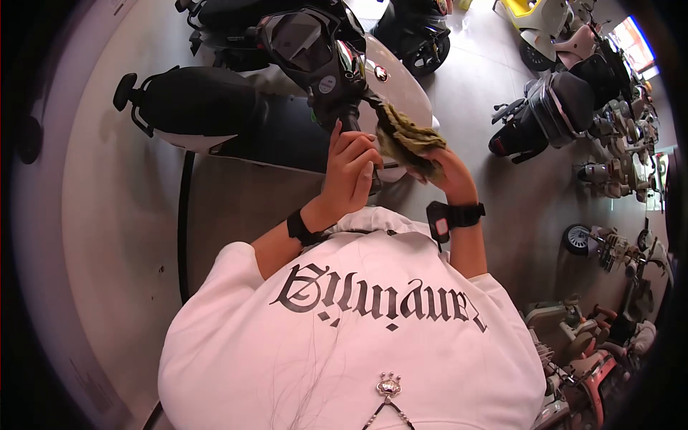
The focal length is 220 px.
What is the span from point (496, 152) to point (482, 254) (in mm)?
1015

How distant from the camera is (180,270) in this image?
1.498 meters

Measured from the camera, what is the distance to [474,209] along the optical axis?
325mm

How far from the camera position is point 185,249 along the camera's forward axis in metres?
1.558

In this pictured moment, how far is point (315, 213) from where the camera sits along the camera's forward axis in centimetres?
33.5

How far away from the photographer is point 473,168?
1349 millimetres

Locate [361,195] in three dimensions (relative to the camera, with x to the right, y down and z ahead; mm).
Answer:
(17, -11, 280)

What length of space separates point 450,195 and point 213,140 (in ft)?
3.948

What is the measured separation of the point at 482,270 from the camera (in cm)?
32.7

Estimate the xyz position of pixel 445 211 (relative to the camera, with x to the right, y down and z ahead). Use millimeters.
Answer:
(160, 13, 341)

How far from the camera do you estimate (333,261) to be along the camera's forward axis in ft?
0.735

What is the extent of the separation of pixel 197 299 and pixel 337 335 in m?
0.165

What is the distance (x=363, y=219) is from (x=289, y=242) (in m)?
0.172

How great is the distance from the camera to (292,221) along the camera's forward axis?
34.1cm

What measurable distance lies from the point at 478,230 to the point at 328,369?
1.047ft

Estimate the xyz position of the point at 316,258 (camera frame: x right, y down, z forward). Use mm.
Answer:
(-34, 58, 228)

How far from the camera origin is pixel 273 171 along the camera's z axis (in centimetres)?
127.3

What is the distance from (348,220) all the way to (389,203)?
957mm
